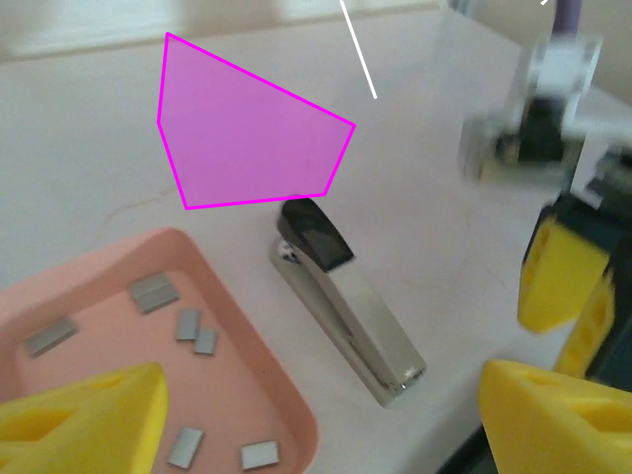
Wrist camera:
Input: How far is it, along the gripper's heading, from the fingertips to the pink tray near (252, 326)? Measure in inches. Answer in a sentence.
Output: Along the tool axis, the pink tray near (252, 326) sits beyond the tool tip by 4.3 inches.
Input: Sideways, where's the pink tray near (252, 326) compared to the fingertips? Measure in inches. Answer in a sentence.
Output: Lining my fingers up with the pink tray near (252, 326) takes a sideways move of 1.6 inches to the left.
